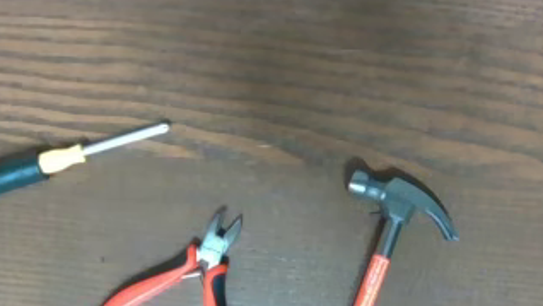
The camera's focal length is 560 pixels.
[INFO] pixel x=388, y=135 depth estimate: 322 mm.
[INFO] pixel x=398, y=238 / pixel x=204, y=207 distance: 113 mm.
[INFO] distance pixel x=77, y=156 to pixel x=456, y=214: 219 mm.
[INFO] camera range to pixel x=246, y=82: 334 mm.
